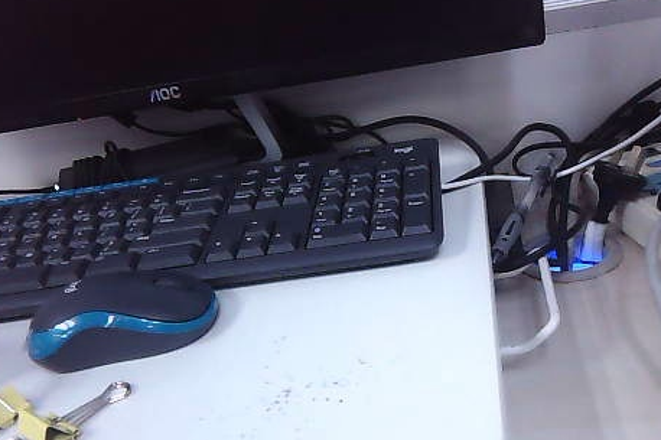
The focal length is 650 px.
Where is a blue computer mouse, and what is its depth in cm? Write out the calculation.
Location: (117, 316)
Endpoints: (111, 274), (129, 358)
Apparent span = √((129 − 111)² + (358 − 274)²) = 86 px
Real span ≈ 4.8 cm
Depth = focal length × real span ÷ apparent span = 650 × 4.8 ÷ 86 = 36.3 cm
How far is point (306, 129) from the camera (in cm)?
57.8
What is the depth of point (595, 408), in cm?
34.6
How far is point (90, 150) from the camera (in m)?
0.62
